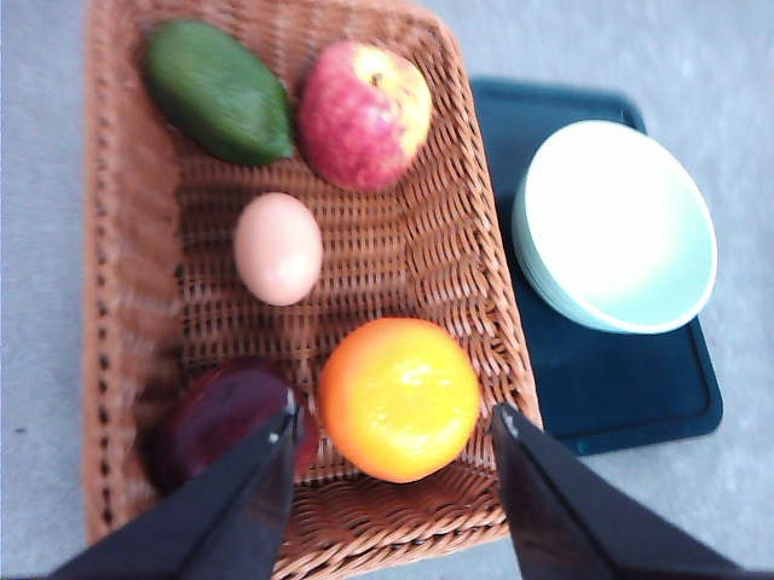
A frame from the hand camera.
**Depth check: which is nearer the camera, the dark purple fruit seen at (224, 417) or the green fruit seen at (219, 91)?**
The dark purple fruit.

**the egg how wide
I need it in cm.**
About 4.4cm.

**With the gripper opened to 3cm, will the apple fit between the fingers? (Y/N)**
N.

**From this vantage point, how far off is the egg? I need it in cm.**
About 26.8cm.

